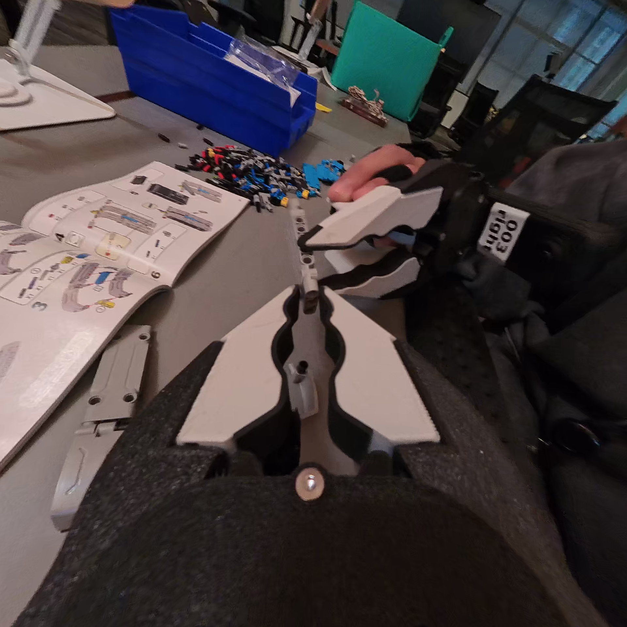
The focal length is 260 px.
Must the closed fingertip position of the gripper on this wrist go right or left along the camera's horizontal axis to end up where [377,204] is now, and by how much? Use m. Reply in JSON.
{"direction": "right", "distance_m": 0.035}

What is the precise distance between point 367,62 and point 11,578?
1546 millimetres

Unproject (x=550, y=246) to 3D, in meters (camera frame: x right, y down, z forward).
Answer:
(0.150, -0.042, 0.167)

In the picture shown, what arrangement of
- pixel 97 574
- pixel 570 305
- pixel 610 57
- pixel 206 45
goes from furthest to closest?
pixel 610 57 → pixel 206 45 → pixel 570 305 → pixel 97 574

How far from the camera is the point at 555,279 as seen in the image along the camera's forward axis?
167 mm

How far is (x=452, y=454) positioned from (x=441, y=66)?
3.658 m

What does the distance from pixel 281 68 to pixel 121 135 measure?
346mm

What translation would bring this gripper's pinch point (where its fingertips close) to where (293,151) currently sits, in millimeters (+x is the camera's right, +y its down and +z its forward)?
(-40, -313, 377)

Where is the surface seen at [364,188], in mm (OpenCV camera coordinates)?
(33, -81, 171)

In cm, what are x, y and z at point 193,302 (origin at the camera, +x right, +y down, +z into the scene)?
(-10.5, -1.0, 23.1)

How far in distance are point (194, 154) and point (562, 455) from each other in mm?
554

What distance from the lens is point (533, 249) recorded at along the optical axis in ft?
0.579

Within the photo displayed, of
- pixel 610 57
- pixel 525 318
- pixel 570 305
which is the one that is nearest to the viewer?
pixel 570 305

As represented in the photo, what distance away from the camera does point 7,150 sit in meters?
0.268

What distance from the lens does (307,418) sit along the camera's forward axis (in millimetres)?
199

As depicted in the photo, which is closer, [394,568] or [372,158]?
[394,568]

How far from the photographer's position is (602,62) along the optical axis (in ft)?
13.900

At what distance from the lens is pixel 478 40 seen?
3.981 metres

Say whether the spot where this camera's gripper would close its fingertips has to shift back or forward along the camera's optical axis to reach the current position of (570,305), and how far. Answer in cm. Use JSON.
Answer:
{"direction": "forward", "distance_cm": 15.6}

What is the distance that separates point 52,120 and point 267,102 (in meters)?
0.277

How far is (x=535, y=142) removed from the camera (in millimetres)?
1053

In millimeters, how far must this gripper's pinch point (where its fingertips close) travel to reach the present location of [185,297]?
137

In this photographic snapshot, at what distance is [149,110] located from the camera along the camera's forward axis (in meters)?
0.427

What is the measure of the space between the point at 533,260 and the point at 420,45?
1335mm

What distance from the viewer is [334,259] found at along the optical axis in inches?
8.00

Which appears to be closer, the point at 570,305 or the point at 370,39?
the point at 570,305
